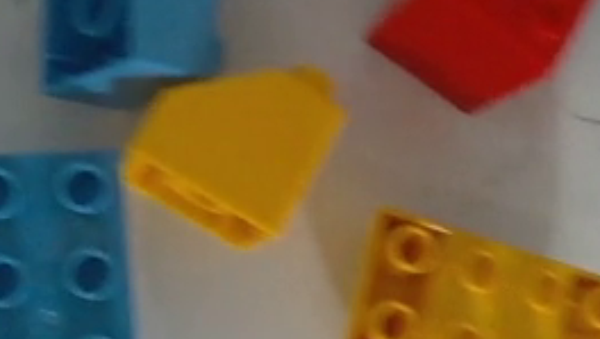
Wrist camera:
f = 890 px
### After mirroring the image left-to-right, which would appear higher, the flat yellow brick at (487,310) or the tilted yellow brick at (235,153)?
the tilted yellow brick

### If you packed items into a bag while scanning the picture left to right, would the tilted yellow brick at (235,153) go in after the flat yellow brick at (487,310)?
no

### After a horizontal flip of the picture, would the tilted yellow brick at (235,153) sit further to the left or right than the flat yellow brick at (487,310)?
right

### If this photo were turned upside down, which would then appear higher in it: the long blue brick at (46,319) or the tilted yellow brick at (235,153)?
the long blue brick

